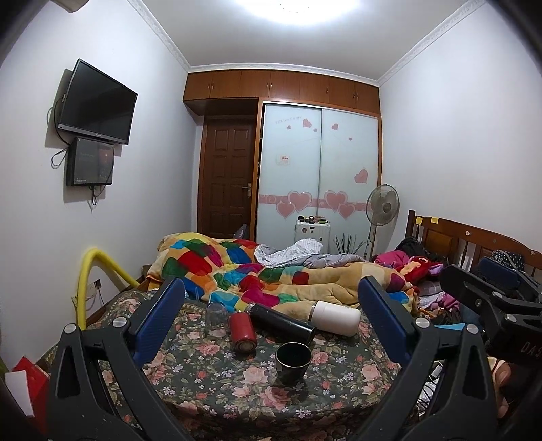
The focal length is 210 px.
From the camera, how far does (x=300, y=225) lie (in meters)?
2.131

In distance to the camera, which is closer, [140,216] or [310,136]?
[140,216]

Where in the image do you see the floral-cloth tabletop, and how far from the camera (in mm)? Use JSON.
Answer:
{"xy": [339, 383], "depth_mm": 334}

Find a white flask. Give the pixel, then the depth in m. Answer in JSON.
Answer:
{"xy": [335, 317], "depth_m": 0.495}

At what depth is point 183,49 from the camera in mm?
1629

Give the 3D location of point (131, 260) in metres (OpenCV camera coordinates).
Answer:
(-1.238, 0.372, 1.514)

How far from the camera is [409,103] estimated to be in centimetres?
154.1

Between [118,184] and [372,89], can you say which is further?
[372,89]

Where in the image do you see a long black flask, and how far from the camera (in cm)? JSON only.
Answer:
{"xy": [281, 321], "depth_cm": 49.7}

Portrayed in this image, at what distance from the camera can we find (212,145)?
2.919m

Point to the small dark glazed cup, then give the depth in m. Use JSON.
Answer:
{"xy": [293, 361], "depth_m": 0.372}

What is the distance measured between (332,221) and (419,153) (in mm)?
1285

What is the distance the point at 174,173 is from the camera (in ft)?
7.691

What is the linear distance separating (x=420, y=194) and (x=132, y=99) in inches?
100.95

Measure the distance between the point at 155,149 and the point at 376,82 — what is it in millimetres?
2849

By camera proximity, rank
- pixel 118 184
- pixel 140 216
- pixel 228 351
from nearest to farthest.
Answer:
pixel 228 351, pixel 118 184, pixel 140 216

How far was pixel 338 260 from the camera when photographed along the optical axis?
1.059 m

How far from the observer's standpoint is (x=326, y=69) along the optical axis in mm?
2093

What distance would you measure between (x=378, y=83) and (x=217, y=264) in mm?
2874

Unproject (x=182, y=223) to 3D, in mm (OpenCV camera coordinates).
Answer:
(-1239, 67, 2723)

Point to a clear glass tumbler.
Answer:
(217, 316)

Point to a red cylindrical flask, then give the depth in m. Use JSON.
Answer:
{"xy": [241, 331], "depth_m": 0.451}

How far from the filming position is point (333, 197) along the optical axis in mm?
2392
